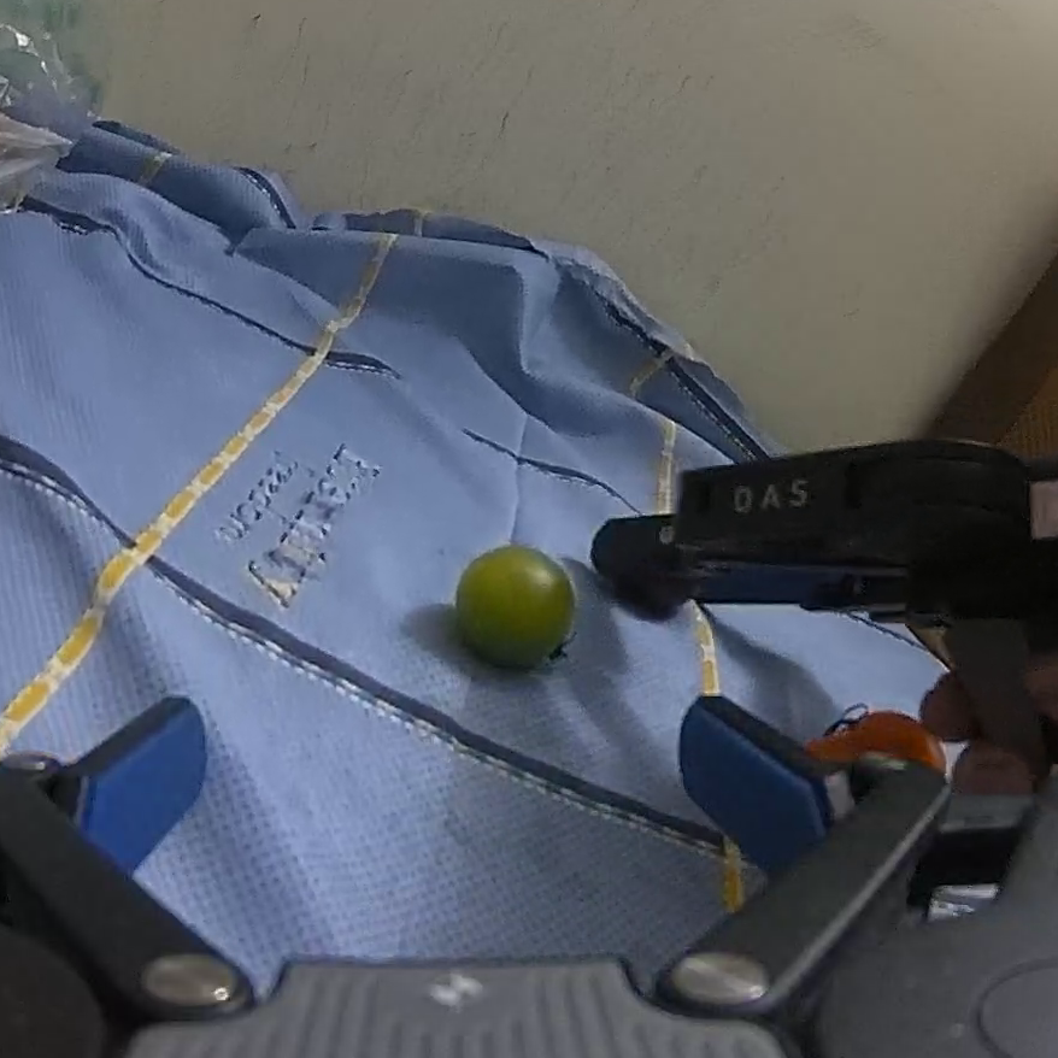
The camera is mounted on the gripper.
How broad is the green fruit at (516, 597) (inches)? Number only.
1.2
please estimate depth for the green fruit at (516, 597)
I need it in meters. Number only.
0.219
